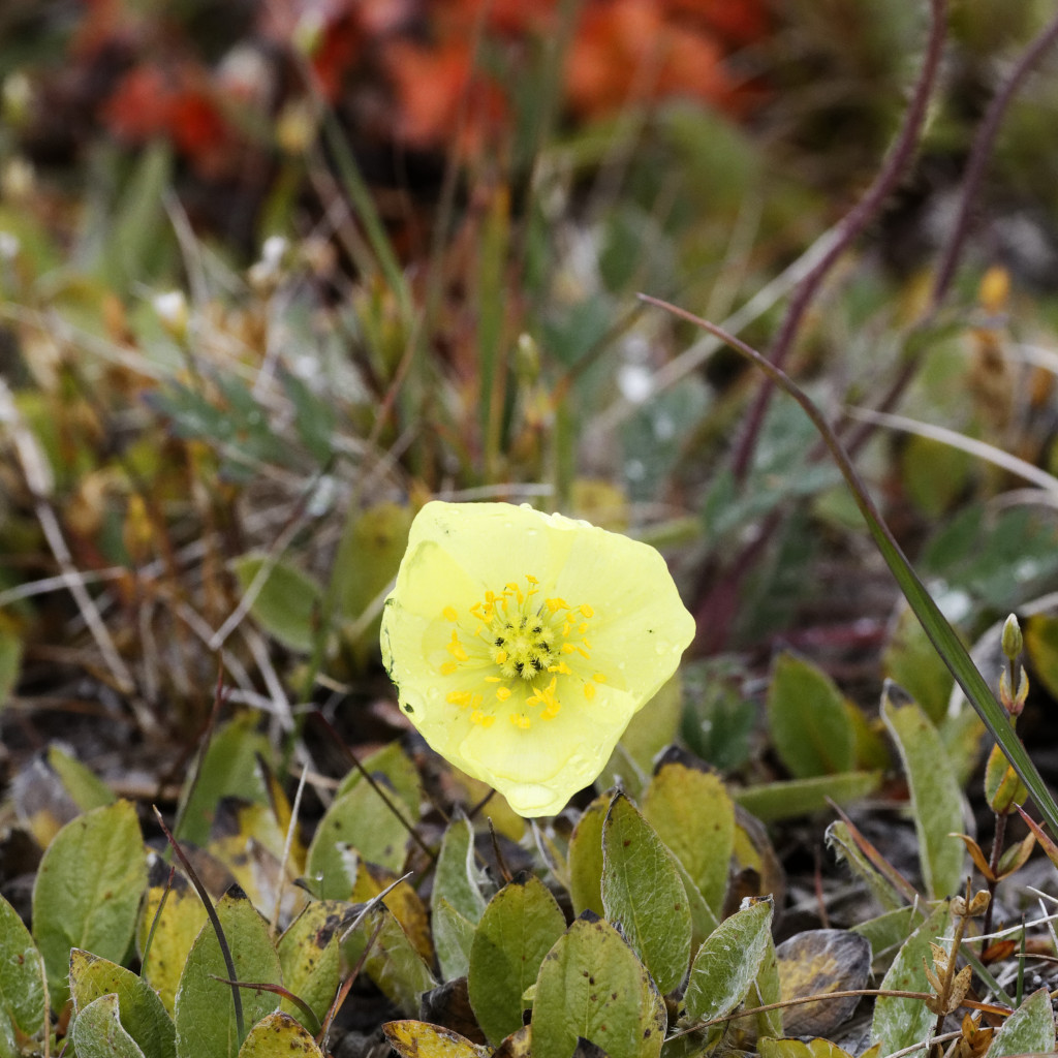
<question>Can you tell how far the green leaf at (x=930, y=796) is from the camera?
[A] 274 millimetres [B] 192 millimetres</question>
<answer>[B]</answer>
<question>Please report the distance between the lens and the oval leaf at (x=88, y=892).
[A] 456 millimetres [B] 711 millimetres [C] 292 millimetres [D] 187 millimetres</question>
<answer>[D]</answer>
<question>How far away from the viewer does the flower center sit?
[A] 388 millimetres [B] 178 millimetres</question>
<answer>[B]</answer>
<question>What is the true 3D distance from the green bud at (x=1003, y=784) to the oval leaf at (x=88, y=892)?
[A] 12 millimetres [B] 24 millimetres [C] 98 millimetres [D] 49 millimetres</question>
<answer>[C]</answer>
